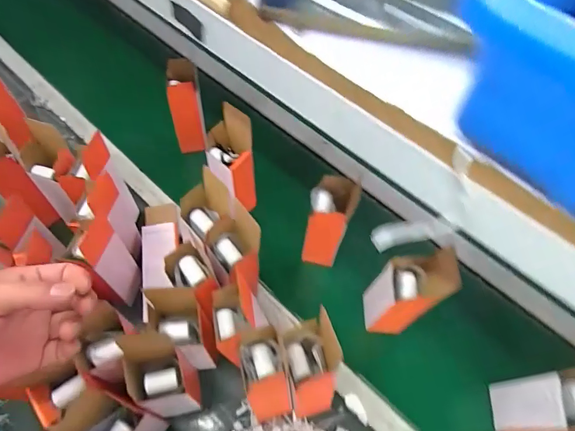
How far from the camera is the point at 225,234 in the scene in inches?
23.31

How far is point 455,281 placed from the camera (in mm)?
528

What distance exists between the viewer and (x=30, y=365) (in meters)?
0.329

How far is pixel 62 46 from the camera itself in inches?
49.54

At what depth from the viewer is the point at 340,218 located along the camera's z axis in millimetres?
614

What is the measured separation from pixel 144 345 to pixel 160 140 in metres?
0.970

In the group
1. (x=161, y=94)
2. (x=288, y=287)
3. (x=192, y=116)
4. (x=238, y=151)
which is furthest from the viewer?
(x=161, y=94)

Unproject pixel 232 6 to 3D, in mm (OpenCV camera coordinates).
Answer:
(-39, -149, 279)

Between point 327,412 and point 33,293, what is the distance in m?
0.505

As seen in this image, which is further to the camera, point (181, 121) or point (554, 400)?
point (181, 121)

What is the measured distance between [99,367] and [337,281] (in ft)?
2.044

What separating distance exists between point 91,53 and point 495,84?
1321 millimetres

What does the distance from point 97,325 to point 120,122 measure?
936 mm

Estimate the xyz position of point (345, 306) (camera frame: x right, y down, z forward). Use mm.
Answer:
(146, 230, 1037)

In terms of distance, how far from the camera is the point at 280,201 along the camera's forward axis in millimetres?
907

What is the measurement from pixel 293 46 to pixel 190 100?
0.533 metres

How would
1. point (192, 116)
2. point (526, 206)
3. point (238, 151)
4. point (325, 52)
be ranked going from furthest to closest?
point (192, 116) → point (238, 151) → point (325, 52) → point (526, 206)

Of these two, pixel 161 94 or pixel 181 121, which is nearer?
pixel 181 121

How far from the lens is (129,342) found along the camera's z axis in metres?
0.484

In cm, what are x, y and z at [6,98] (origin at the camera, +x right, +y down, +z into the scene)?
(-52.9, -22.0, 72.9)

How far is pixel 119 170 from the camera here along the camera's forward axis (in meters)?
0.832

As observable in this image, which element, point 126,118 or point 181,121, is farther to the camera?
point 126,118

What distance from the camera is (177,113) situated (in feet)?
2.634
